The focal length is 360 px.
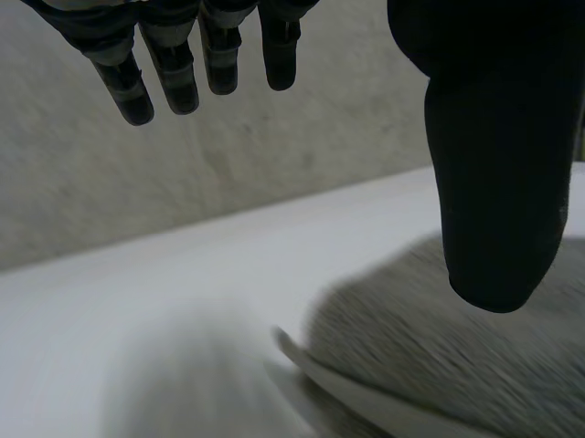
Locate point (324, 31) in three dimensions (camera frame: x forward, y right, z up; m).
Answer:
(0.685, 0.061, 0.367)

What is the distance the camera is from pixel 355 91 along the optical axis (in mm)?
738

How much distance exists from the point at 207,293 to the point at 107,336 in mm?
102

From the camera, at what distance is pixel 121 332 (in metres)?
0.331

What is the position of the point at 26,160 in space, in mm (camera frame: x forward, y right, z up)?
(520, -390, 91)

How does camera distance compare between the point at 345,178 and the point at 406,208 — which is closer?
the point at 406,208

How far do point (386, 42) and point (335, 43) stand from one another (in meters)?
0.125

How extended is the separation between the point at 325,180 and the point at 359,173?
86mm

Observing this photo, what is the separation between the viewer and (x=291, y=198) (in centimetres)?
71.9

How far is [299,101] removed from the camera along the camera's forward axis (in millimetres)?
689

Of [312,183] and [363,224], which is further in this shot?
[312,183]

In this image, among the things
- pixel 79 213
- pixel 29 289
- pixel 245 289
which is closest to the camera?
pixel 245 289

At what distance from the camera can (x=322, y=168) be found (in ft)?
2.422

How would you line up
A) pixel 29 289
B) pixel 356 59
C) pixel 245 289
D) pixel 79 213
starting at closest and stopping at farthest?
pixel 245 289 → pixel 29 289 → pixel 79 213 → pixel 356 59

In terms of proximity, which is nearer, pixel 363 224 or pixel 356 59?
pixel 363 224

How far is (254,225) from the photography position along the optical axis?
0.595 metres

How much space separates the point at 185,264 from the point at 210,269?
0.048m

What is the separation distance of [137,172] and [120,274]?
193 millimetres

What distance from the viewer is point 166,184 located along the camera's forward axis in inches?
24.06

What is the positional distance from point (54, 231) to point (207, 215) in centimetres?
23.9

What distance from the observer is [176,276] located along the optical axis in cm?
43.7

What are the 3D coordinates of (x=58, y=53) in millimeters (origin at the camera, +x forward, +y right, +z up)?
(513, -338, 244)

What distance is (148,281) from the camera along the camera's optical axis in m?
0.435
